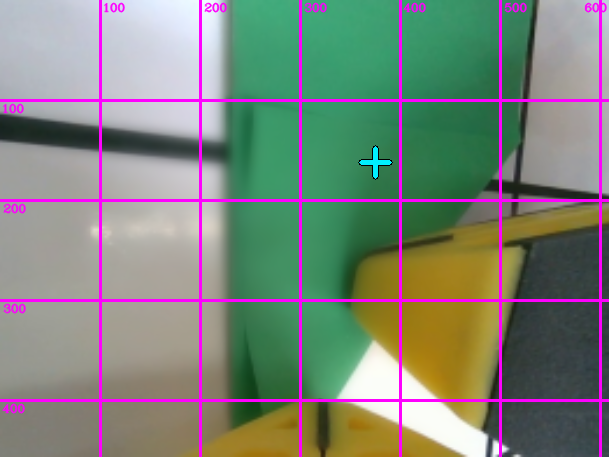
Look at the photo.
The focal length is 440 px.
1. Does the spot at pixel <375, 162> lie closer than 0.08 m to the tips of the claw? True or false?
true
